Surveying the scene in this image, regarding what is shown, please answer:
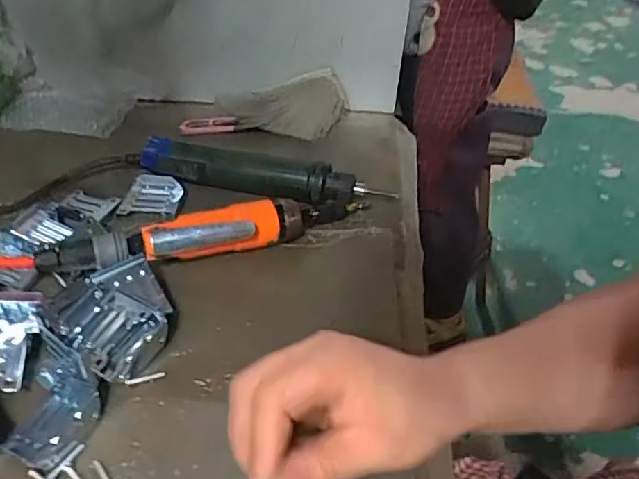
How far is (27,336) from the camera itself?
37.6cm

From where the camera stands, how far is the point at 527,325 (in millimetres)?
354

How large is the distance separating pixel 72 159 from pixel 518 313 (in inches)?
49.62

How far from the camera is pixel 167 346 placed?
0.400 m

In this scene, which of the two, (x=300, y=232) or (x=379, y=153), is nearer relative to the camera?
(x=300, y=232)

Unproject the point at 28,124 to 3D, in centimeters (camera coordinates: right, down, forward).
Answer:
(-35.7, -14.1, 63.7)

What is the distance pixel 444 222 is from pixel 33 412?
91.4 cm

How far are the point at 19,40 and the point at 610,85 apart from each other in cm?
235.8

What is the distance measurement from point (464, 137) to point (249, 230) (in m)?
0.634

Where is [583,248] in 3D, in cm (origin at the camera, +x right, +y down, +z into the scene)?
(73.6, 2.6, 164.5)

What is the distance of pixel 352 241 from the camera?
1.642 feet

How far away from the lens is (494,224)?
1692mm

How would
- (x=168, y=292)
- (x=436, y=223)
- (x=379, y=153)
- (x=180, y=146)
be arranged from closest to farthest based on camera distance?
(x=168, y=292) < (x=180, y=146) < (x=379, y=153) < (x=436, y=223)

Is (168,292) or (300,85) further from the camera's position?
(300,85)

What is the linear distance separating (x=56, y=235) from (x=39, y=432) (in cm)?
19.6

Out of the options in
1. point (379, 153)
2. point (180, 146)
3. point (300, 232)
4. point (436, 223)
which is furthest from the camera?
point (436, 223)

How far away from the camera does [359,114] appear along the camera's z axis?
27.30 inches

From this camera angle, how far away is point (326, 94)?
0.656 meters

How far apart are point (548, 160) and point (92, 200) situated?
1.715 m

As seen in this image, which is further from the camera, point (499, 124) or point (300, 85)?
point (499, 124)

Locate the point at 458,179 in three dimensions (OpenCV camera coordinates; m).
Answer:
(0.258, -0.114, 1.076)

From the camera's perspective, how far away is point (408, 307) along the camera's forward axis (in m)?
0.479

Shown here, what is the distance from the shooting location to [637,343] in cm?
34.8
